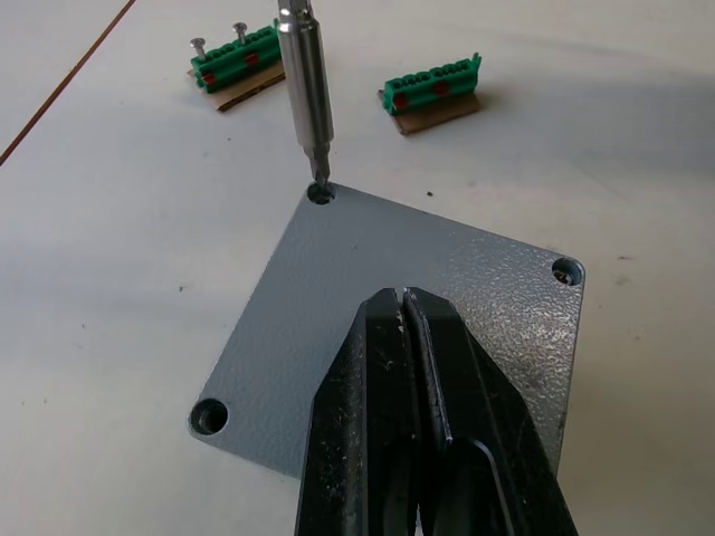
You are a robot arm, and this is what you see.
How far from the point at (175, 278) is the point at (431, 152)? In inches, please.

Between the point at (431, 152) and the point at (175, 278), the distance is 4.8 inches.

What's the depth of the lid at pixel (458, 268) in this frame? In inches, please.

The camera sees the lid at pixel (458, 268) at a depth of 4.2 inches.

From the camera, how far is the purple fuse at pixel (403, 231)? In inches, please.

I can't answer that: there isn't a purple fuse in the photo.

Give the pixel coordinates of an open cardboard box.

There isn't an open cardboard box in this view.

